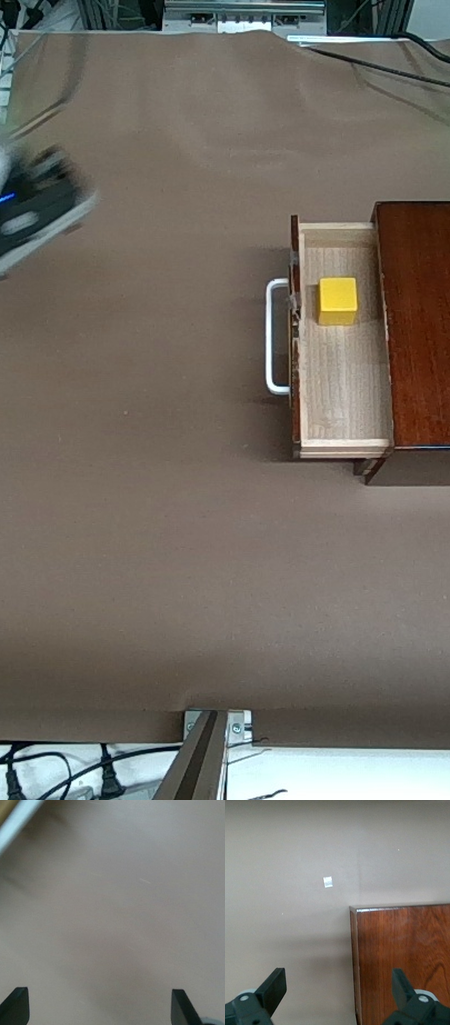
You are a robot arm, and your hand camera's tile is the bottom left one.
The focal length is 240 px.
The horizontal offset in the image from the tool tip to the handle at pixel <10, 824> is 15.0 cm to the left.
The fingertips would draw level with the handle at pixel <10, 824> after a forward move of 22.3 cm.
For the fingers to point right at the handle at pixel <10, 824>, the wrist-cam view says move up.
